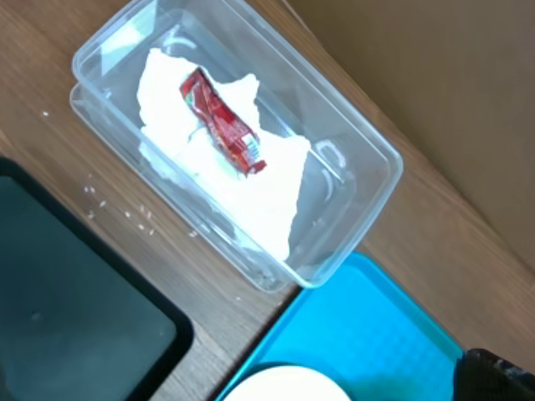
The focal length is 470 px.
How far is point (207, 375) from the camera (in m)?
0.503
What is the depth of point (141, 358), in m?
0.484
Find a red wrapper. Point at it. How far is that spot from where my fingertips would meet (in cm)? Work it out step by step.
Where the fingertips would meet: pixel (227, 367), depth ≈ 9.5 cm
Red wrapper: pixel (234, 135), depth ≈ 53.0 cm
Forward = object depth - fingertip depth = 53.0 - 9.5 = 43.5 cm
Right of the fingertips ≈ 0.4 cm
Down from the fingertips ≈ -10.6 cm
Distance = √(forward² + right² + down²) = √(43.5² + 0.4² + (-10.6)²) = 44.8 cm
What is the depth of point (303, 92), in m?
0.533
